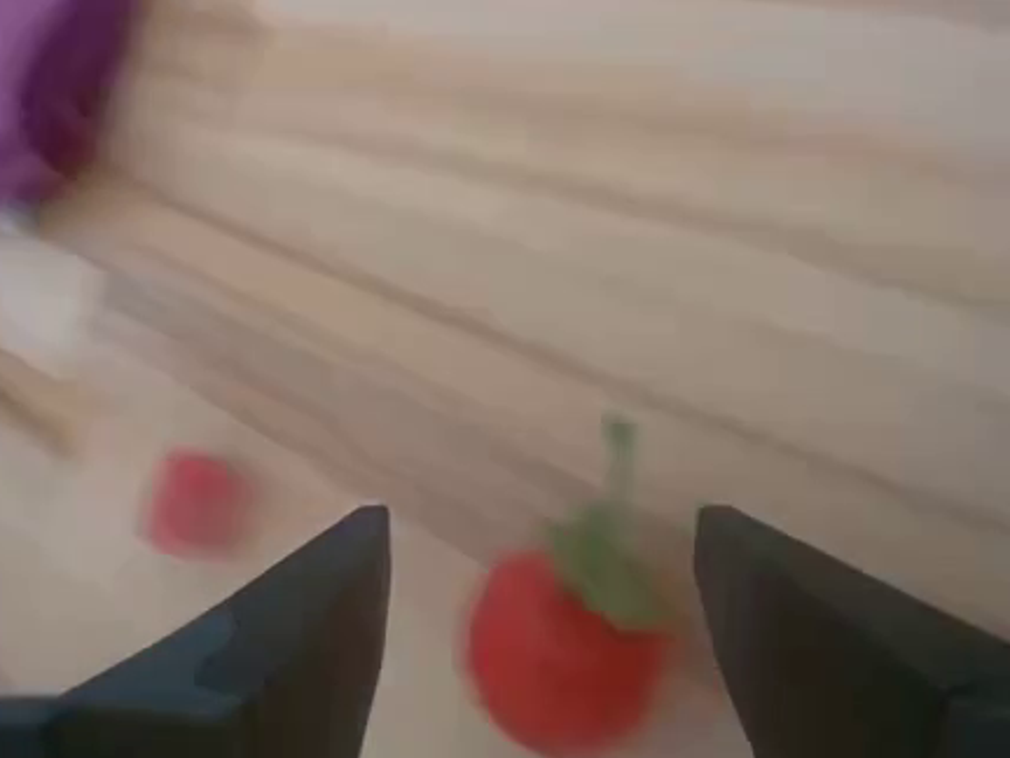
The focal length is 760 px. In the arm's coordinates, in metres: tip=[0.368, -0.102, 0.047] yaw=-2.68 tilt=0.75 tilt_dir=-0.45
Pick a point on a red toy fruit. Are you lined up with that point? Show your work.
Red toy fruit: pixel (569, 642)
Spot straight below the gripper: (670, 534)
Offset right in the picture: about -0.011 m
Offset up in the picture: about -0.019 m
Picture right, in the arm's axes = (cos(yaw), sin(yaw)) = (cos(-2.68), sin(-2.68)) = (-0.895, -0.445)
Picture up, in the arm's axes = (-sin(yaw), cos(yaw)) = (0.445, -0.895)
Move = offset right * picture right + offset up * picture up = -0.011 * (-0.895, -0.445) + (-0.019) * (0.445, -0.895) = (0.001, 0.022) m
New position = tip + move = (0.368, -0.102) + (0.001, 0.022) = (0.369, -0.080) m
Distance to move = sqrt(0.001^2 + 0.022^2) = 0.022 m
Lined up (within 0.02 m)? 0.022 >= 0.02, so no
